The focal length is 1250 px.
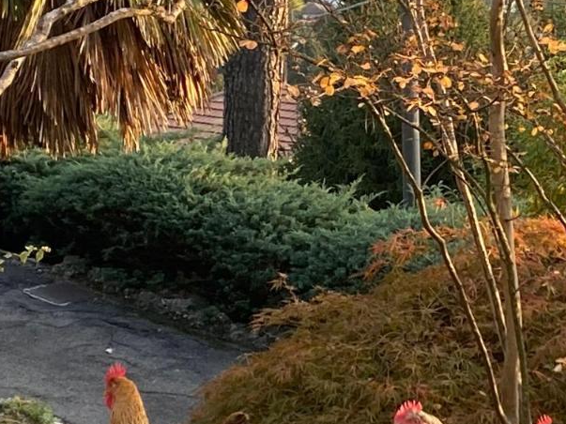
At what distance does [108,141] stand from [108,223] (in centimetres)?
217

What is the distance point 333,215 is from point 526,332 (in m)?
7.34

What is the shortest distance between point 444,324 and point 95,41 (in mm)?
3532

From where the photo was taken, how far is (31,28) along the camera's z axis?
819 cm

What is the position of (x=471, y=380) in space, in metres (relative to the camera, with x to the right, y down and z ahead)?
(0.98, 0.88, 6.48)

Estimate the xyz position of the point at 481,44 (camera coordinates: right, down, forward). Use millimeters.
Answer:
(2513, -2126, 15879)

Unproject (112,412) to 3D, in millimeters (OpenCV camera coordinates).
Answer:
(-811, 954, 5989)

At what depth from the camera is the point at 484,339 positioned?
6838 millimetres

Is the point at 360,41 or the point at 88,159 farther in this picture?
the point at 88,159

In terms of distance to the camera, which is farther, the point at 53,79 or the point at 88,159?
the point at 88,159

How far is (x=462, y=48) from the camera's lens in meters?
6.26

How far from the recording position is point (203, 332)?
14509 millimetres

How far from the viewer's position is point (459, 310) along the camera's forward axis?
683 cm

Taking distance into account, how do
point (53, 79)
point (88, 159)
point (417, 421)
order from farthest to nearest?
point (88, 159)
point (53, 79)
point (417, 421)

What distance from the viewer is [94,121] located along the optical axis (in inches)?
378

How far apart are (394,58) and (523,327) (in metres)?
1.71

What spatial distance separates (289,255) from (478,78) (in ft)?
26.4

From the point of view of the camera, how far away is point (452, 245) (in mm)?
9558

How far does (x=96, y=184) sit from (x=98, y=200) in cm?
32

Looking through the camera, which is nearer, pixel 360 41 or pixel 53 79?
pixel 360 41

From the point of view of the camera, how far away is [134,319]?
14949 millimetres

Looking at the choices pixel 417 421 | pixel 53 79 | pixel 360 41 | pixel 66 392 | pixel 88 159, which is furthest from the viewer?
pixel 88 159

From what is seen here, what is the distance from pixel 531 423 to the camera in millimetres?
6127
